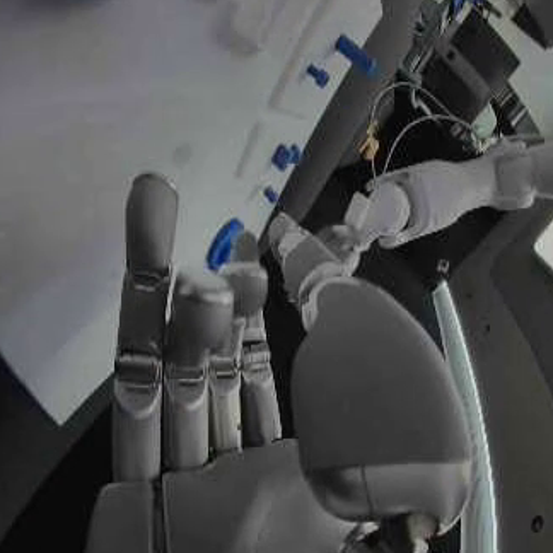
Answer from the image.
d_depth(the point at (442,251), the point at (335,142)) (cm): 211.2
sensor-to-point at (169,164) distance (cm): 13.7
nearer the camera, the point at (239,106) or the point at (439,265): point at (239,106)
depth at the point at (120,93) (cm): 7.9
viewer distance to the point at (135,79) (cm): 8.1
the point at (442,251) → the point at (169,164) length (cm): 339.2
